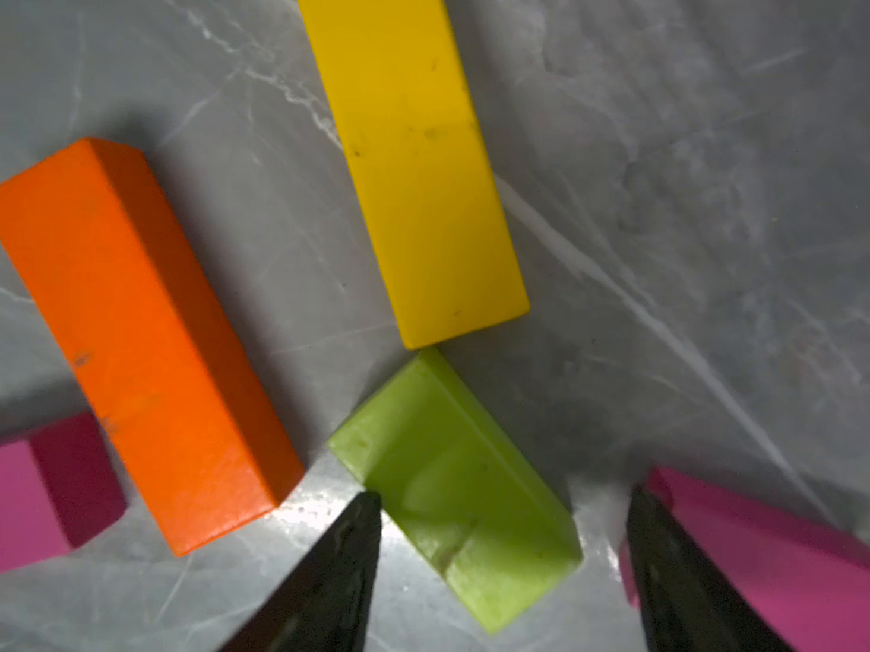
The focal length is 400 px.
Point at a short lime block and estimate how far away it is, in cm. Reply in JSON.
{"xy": [447, 471], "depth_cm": 9.3}
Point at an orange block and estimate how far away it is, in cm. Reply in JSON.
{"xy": [132, 340], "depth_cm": 9.4}
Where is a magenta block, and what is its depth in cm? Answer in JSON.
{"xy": [768, 563], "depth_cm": 9.7}
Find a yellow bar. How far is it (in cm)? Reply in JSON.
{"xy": [404, 143], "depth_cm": 8.8}
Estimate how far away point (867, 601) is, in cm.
9.7
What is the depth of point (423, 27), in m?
0.086
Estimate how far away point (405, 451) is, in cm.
9.3
